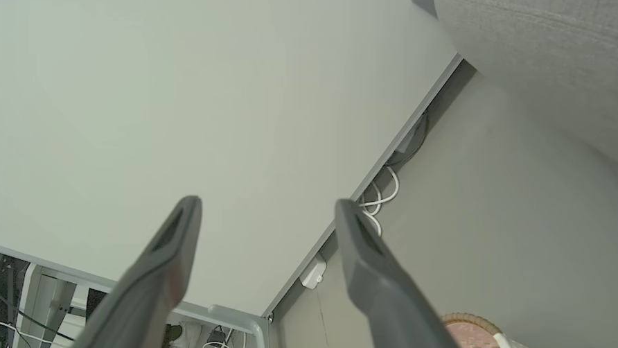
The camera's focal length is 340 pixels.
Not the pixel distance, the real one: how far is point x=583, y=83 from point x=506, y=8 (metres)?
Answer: 0.09 m
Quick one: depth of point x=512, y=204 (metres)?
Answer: 0.59 m
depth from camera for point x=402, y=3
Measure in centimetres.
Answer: 67 cm
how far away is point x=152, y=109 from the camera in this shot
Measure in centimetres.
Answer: 67 cm
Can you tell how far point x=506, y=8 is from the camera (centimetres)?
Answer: 29 cm
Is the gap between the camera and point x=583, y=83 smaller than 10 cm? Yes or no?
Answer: no
